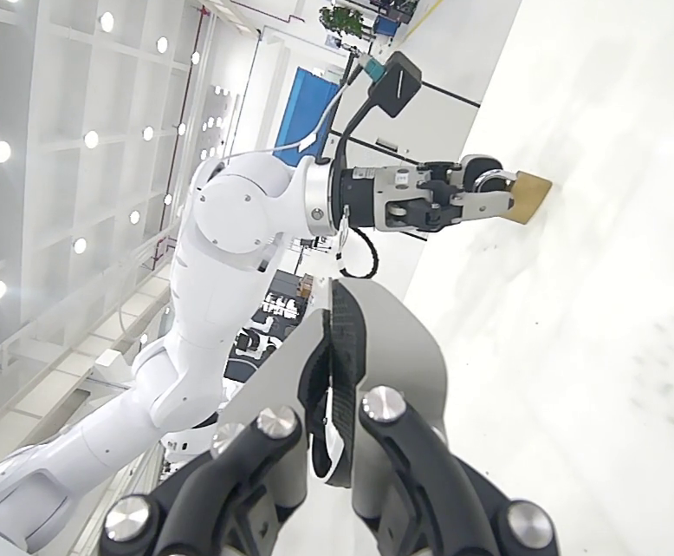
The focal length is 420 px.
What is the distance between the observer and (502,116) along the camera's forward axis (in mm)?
531

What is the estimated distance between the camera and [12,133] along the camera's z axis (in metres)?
3.598

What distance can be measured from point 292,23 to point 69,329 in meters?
5.418

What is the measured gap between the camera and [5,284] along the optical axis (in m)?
3.949

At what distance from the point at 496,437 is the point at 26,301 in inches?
206.04

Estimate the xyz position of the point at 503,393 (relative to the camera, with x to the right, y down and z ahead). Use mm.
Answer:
(147, 99, 356)

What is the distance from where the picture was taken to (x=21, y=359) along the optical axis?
430.1 cm

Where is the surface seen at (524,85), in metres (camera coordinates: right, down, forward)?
(0.218, -0.220, 0.491)

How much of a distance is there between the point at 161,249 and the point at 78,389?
2.598 metres

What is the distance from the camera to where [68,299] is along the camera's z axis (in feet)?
15.988

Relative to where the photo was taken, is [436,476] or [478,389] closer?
[436,476]

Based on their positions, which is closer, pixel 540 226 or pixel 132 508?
pixel 132 508

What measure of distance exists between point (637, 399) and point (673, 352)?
0.105 ft

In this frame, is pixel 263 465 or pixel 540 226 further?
pixel 540 226

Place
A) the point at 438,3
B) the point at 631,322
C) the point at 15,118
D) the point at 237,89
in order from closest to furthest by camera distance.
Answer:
1. the point at 631,322
2. the point at 15,118
3. the point at 438,3
4. the point at 237,89

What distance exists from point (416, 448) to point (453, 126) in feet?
7.666

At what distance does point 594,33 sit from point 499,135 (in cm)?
14.8

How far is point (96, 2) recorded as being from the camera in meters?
4.156

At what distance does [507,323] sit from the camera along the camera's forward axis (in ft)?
1.255

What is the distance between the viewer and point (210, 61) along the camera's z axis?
6377 millimetres

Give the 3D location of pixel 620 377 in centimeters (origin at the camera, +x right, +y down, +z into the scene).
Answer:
(16.9, 5.8, 24.4)

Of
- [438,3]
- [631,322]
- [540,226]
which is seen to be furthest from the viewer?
[438,3]

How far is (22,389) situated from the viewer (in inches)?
173.86
